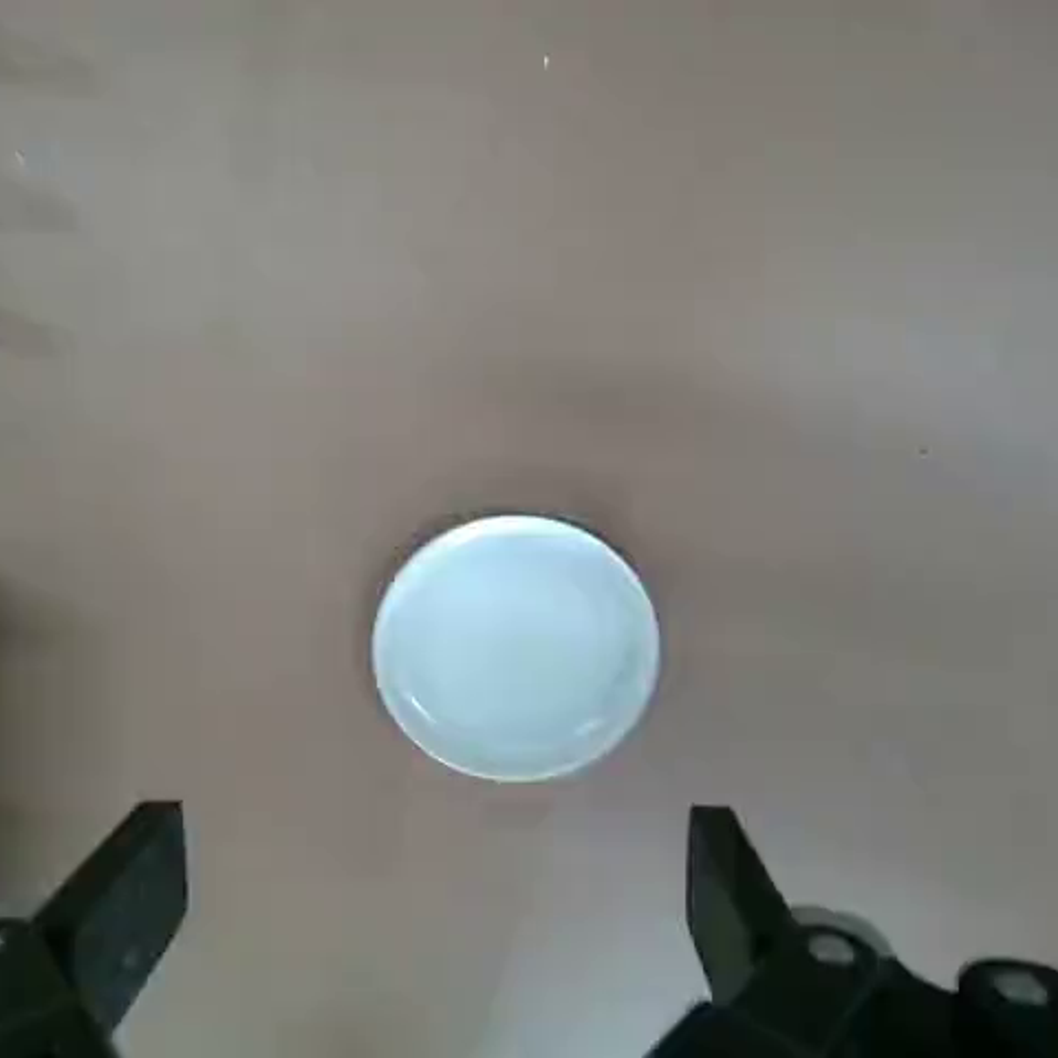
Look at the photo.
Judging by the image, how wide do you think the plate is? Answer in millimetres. 189
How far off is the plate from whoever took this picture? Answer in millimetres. 571
